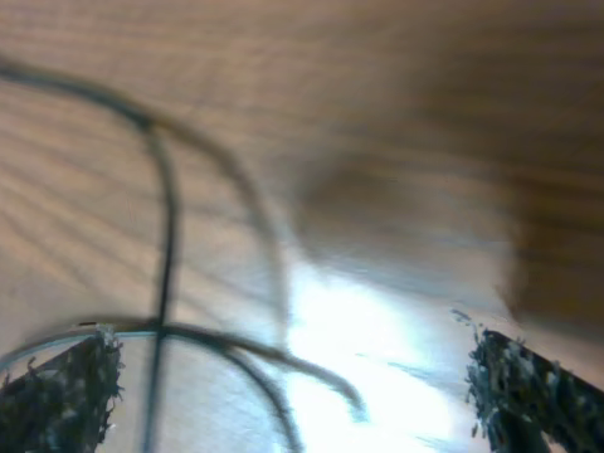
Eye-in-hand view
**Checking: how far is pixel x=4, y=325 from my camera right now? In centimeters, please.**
Around 21.5 centimeters.

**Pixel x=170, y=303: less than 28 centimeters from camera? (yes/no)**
Yes.

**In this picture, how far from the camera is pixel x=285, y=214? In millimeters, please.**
I'd say 136 millimeters.

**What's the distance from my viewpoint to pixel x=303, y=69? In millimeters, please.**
Around 126 millimeters.

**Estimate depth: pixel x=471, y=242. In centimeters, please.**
I'd estimate 11.4 centimeters.

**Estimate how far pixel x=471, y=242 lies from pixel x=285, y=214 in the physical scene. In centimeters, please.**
About 5.7 centimeters, straight-line.

